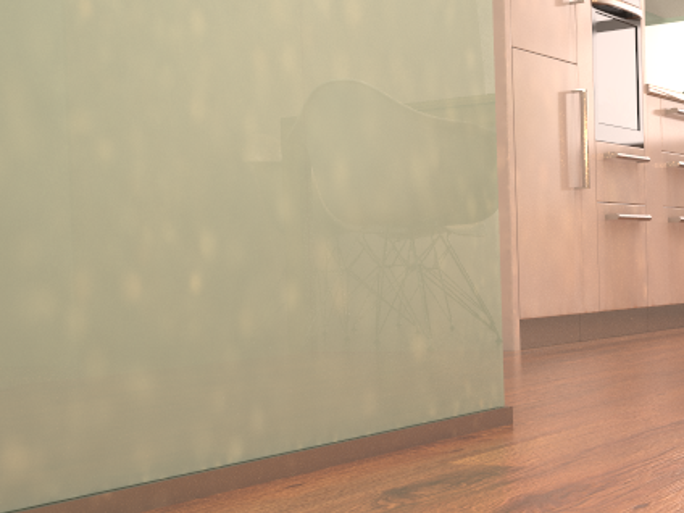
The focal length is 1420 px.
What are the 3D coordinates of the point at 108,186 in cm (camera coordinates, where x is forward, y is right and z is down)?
(142, -23, -7)

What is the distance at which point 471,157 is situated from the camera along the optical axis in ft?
6.94

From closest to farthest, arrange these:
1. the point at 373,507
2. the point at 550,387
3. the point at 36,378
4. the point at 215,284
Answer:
the point at 36,378 < the point at 373,507 < the point at 215,284 < the point at 550,387

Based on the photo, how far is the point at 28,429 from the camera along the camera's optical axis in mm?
1308

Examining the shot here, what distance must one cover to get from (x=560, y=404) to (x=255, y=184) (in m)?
1.03

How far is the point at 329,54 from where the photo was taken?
1791 millimetres

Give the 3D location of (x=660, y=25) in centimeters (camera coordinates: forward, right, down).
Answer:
(755, 164, -119)

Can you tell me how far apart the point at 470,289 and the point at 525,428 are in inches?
8.7

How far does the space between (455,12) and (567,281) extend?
8.53 ft

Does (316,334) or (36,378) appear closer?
(36,378)

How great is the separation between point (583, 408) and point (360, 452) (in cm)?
70

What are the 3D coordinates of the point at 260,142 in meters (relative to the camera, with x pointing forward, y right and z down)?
(1.65, -0.09, -0.13)

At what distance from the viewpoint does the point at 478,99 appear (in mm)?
2140

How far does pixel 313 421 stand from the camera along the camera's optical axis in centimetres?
172

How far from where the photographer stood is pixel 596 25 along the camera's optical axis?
4872mm

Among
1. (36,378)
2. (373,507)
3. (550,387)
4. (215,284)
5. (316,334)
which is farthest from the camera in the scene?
(550,387)

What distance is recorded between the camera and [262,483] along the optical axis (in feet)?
5.28

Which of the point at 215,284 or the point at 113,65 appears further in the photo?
the point at 215,284

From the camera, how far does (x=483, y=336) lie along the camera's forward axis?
2.13m

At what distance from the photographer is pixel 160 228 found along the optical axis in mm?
1489

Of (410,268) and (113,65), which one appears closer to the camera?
(113,65)

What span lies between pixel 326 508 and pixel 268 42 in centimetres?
57

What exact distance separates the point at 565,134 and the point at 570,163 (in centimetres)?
10
